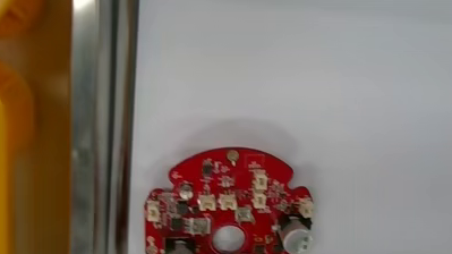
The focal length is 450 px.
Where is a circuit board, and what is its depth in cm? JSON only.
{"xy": [229, 218], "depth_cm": 24.0}
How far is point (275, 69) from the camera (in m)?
0.24
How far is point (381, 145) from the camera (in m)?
0.25
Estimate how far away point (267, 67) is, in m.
0.23
